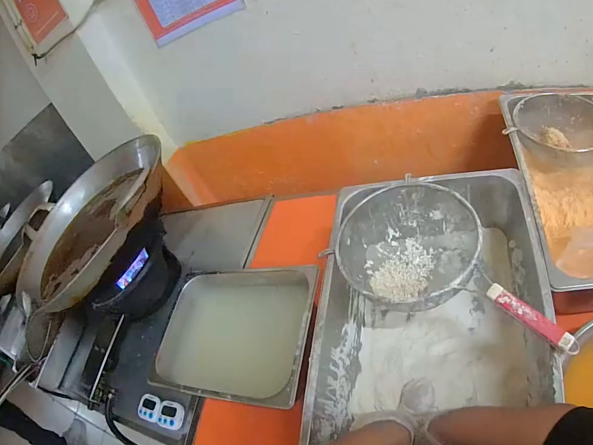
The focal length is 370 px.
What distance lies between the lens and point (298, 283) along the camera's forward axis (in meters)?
0.65

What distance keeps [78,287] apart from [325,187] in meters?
0.77

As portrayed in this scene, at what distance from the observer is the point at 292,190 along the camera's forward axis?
1182 mm

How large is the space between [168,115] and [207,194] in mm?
329

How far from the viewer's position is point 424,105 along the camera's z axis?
85.3cm

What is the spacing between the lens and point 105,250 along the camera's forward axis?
621 mm

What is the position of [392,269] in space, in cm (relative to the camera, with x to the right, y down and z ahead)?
(16.2, 8.0, 60.1)

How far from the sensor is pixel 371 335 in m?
0.62

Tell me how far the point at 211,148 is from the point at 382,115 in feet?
1.82

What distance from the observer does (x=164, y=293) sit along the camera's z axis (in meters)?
0.90

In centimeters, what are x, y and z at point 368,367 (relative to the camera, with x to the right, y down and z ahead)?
(11.7, 24.6, 58.0)

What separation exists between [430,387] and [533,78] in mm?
742

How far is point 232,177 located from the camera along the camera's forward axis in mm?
1226

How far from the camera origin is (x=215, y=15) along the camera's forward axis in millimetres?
808

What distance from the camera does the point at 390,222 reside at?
25.44 inches

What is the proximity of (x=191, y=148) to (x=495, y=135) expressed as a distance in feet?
3.05

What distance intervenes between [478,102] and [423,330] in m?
0.58

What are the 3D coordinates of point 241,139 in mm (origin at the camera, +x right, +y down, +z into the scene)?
(-175, -255, 1105)
